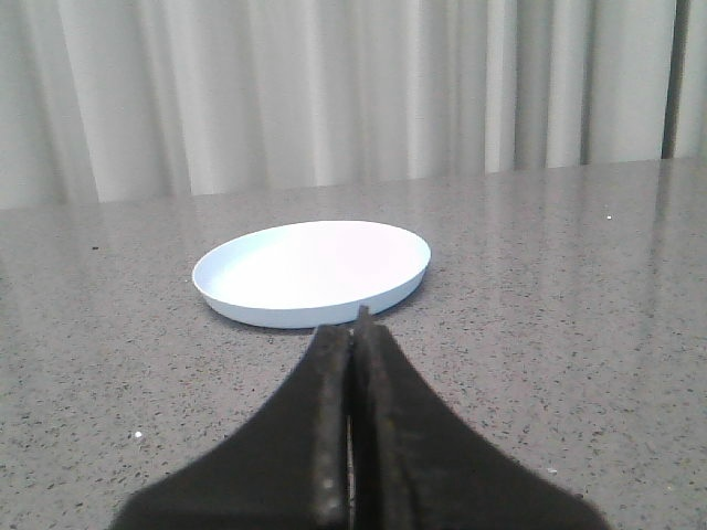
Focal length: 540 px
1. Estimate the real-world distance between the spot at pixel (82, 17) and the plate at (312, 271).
approx. 0.478 metres
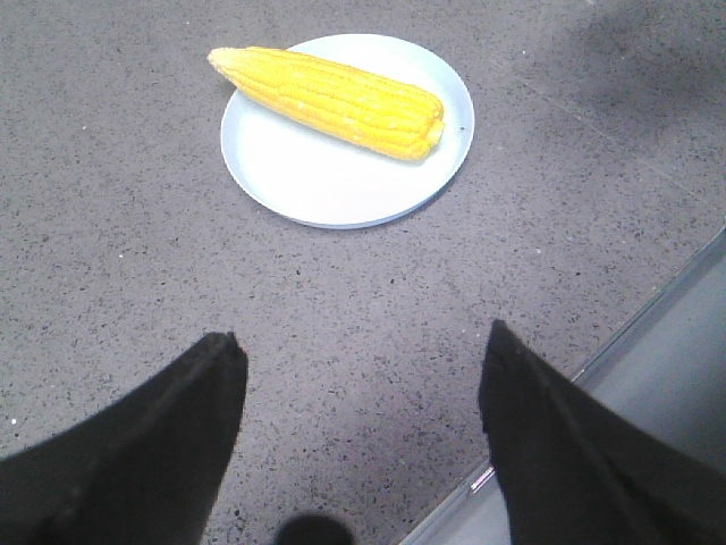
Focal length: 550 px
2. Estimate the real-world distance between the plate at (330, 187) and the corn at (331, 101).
approx. 0.058 metres
